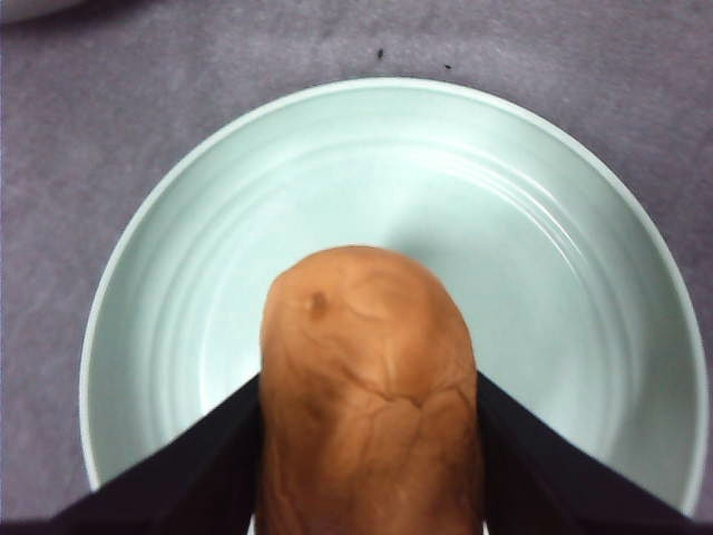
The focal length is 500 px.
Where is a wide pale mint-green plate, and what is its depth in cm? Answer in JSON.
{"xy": [435, 172], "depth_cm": 18.8}
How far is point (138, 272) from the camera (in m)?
0.176
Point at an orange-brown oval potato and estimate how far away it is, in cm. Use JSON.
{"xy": [372, 450], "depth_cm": 8.9}
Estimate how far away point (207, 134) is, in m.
0.207
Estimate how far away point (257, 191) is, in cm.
18.8
